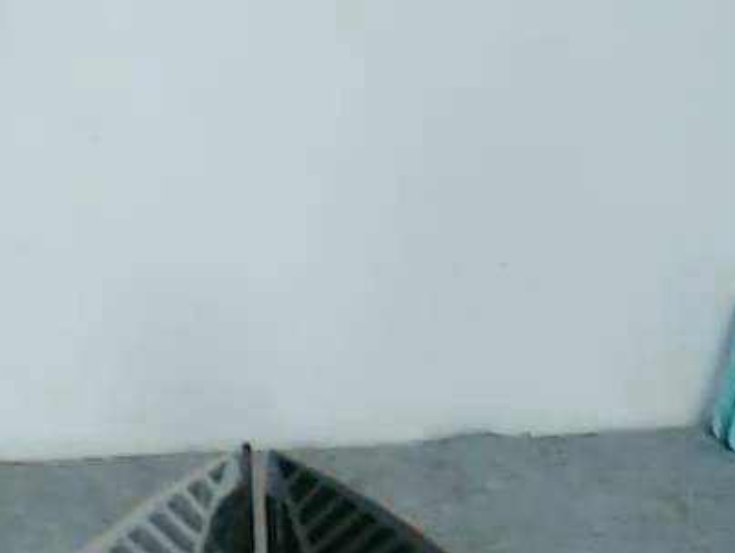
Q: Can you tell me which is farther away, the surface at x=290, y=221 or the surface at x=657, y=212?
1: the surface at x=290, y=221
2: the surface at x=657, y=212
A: 2
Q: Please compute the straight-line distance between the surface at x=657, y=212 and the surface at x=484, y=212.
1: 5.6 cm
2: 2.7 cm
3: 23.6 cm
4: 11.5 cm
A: 4
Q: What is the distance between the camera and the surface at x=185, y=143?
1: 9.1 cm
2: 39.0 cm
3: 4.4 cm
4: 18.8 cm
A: 2
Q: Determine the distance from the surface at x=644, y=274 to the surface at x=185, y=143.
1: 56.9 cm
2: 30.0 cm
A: 2
